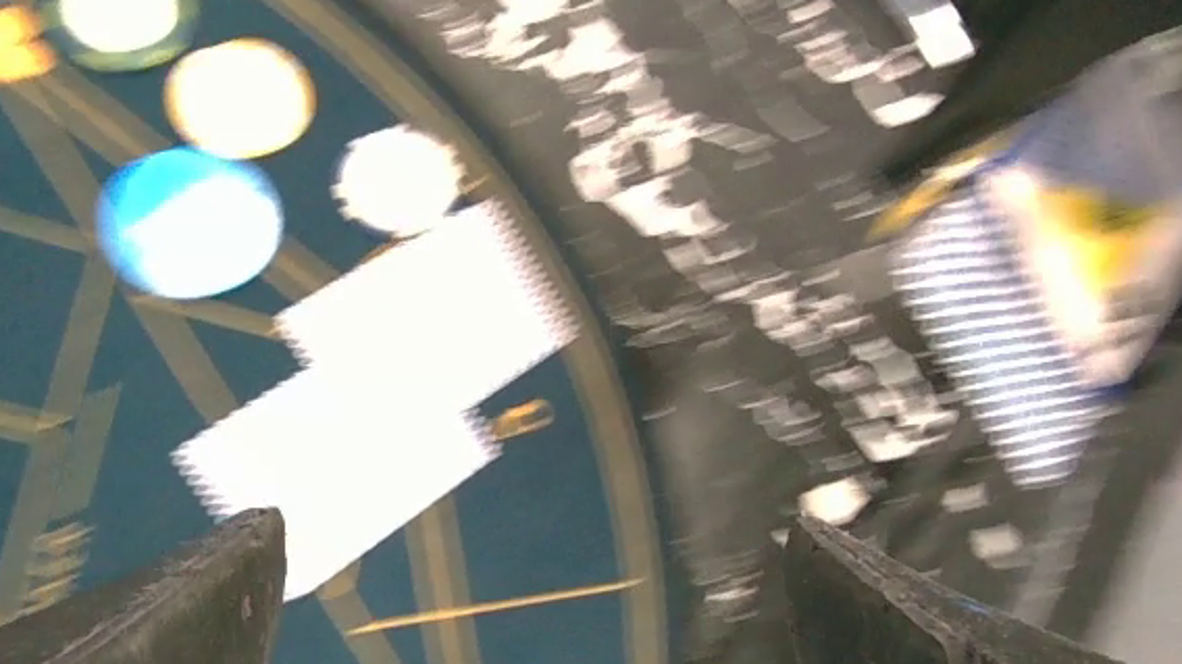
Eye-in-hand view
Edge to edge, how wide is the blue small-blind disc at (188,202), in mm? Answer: About 58 millimeters.
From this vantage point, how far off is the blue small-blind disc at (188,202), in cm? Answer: About 30 centimeters.
